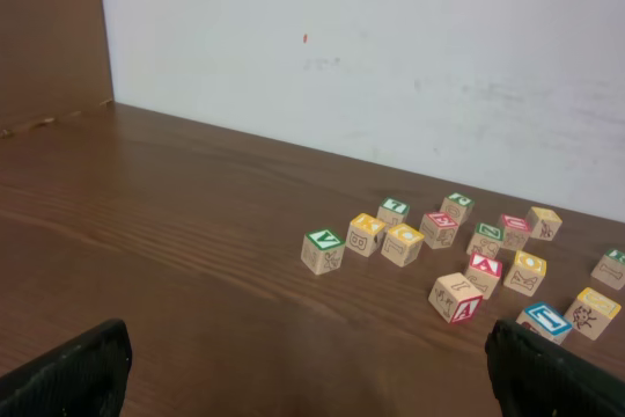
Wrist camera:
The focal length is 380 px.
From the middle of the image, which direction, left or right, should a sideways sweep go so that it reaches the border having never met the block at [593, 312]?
Left.
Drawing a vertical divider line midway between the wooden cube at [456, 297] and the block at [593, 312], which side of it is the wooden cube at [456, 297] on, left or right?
Left.
